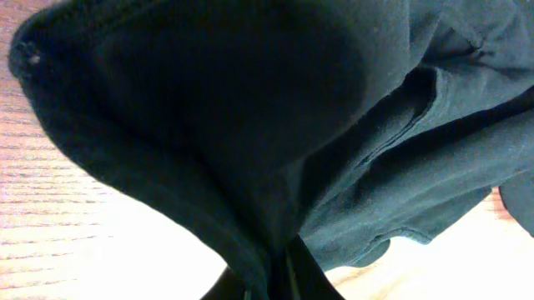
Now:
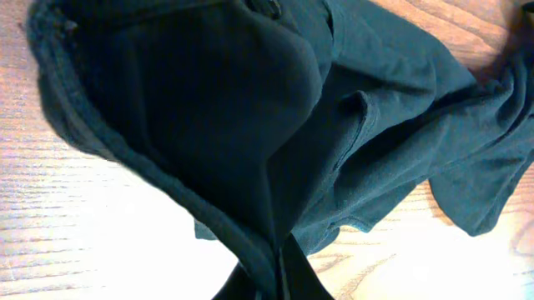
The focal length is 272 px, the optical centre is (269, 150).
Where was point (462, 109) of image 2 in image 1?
out of view
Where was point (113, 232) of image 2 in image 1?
[97, 234]
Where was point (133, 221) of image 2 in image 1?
[125, 221]
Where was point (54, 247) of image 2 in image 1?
[17, 253]
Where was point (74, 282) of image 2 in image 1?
[48, 293]
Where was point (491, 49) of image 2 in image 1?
out of view
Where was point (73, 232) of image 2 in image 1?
[42, 234]
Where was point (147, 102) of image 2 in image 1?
[143, 60]
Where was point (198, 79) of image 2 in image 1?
[219, 29]
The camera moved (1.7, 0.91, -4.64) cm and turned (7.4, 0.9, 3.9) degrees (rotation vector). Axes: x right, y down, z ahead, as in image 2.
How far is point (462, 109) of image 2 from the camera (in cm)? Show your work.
Match in image 1: out of view, so can't triangulate
Depth: about 23.6 cm
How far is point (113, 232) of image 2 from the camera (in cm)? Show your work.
Match in image 1: (97, 234)
Lens distortion: small
Corrected for the turn = (97, 234) rotated by (-7.4, -0.9, -3.9) degrees = (89, 288)
Disparity in y = 288 - 232 = 56 px
Pixels from centre = 288 - 150 = 138 px
Depth = (focal length * move down - pixels from centre * move ahead) / disparity = (272 * 0.91 - 138 * (-4.64)) / 56 = (247.52 - (-640.32)) / 56 = 887.84 / 56 = 15.9 cm
